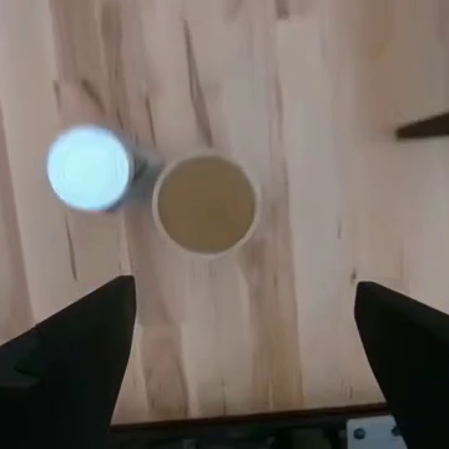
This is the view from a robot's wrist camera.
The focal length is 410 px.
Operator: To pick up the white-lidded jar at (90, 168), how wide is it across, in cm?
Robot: 4.6 cm
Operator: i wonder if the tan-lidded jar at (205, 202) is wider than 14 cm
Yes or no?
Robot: no
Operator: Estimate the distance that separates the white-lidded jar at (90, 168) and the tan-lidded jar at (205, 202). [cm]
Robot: 6.5 cm
